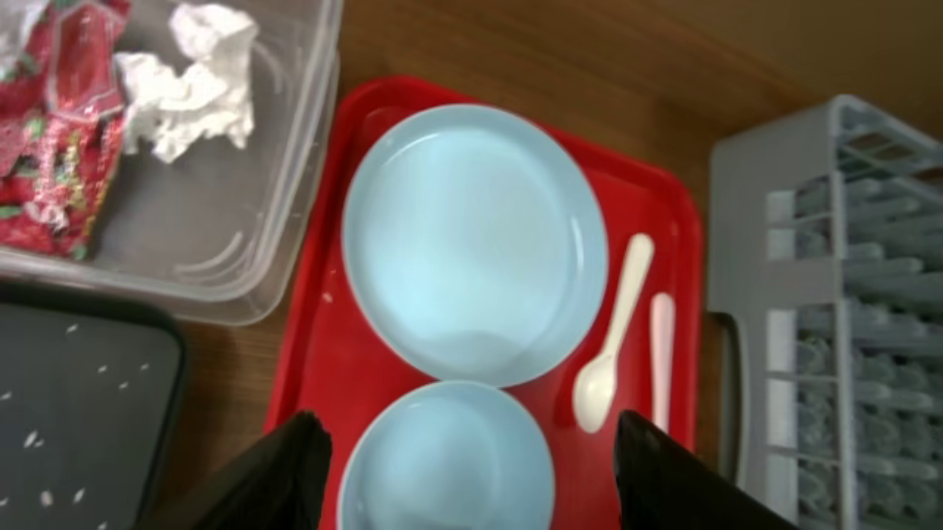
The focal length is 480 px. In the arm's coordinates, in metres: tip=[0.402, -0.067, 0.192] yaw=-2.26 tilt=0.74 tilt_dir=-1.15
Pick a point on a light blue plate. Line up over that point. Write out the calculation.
Light blue plate: pixel (450, 464)
Where the gripper would land: (339, 384)
Offset right in the image ≈ 0.067 m
Offset up in the image ≈ -0.047 m
Image right, in the arm's axes = (cos(yaw), sin(yaw)) = (cos(-2.26), sin(-2.26)) = (-0.636, -0.772)
Image up, in the arm's axes = (-sin(yaw), cos(yaw)) = (0.772, -0.636)
Move = offset right · image right + offset up · image up = 0.067 · (-0.636, -0.772) + (-0.047) · (0.772, -0.636) = (-0.079, -0.022) m
Goal = tip + move = (0.402, -0.067) + (-0.079, -0.022) = (0.323, -0.089) m
Distance to move = √((-0.079)² + (-0.022)²) = 0.082 m
Lined up before the move (within 0.02 m)? 0.082 ≥ 0.02, so no
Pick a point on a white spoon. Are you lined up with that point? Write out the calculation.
White spoon: pixel (594, 389)
Where the gripper would land: (339, 384)
Offset right in the image ≈ 0.172 m
Offset up in the image ≈ -0.004 m
Image right, in the arm's axes = (cos(yaw), sin(yaw)) = (cos(-2.26), sin(-2.26)) = (-0.636, -0.772)
Image up, in the arm's axes = (-sin(yaw), cos(yaw)) = (0.772, -0.636)
Move = offset right · image right + offset up · image up = 0.172 · (-0.636, -0.772) + (-0.004) · (0.772, -0.636) = (-0.112, -0.130) m
Goal = tip + move = (0.402, -0.067) + (-0.112, -0.130) = (0.290, -0.197) m
Distance to move = √((-0.112)² + (-0.130)²) = 0.172 m
Lined up (within 0.02 m)? 0.172 ≥ 0.02, so no
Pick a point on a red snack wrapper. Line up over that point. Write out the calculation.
Red snack wrapper: pixel (61, 96)
Where the gripper would land: (339, 384)
Offset right in the image ≈ -0.143 m
Offset up in the image ≈ 0.135 m
Image right, in the arm's axes = (cos(yaw), sin(yaw)) = (cos(-2.26), sin(-2.26)) = (-0.636, -0.772)
Image up, in the arm's axes = (-sin(yaw), cos(yaw)) = (0.772, -0.636)
Move = offset right · image right + offset up · image up = -0.143 · (-0.636, -0.772) + 0.135 · (0.772, -0.636) = (0.195, 0.025) m
Goal = tip + move = (0.402, -0.067) + (0.195, 0.025) = (0.597, -0.042) m
Distance to move = √(0.195² + 0.025²) = 0.197 m
Lined up before the move (within 0.02 m)? 0.197 ≥ 0.02, so no
